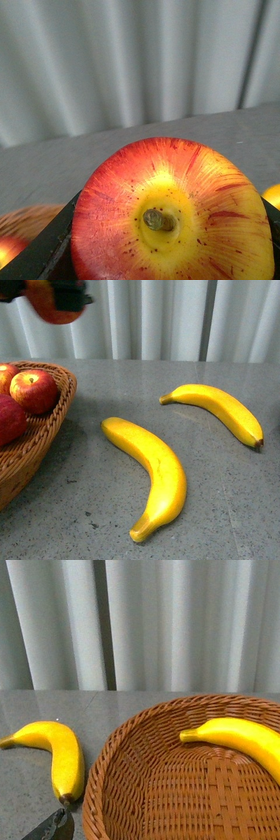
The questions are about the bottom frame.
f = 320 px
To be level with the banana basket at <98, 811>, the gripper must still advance 4.1 in.
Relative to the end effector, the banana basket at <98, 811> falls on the left.
